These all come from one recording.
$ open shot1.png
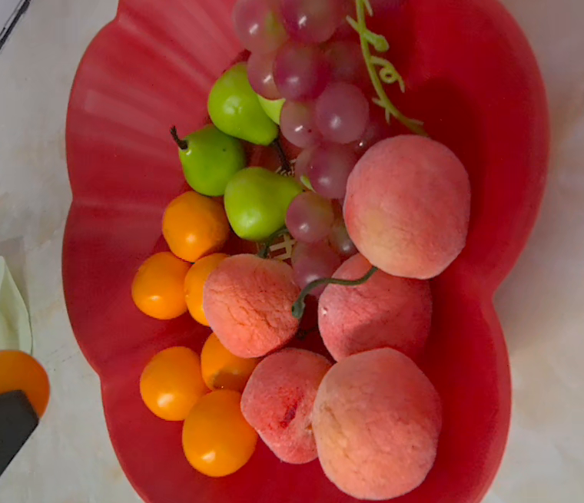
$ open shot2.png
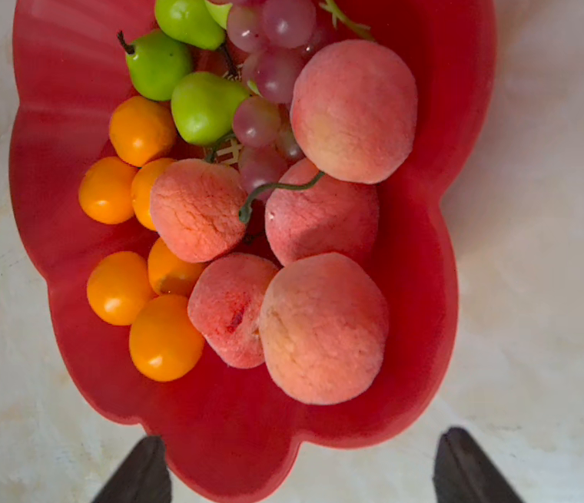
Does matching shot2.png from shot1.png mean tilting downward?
Yes
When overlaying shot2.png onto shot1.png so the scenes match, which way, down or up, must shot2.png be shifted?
Down
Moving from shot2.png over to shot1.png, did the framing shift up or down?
Up
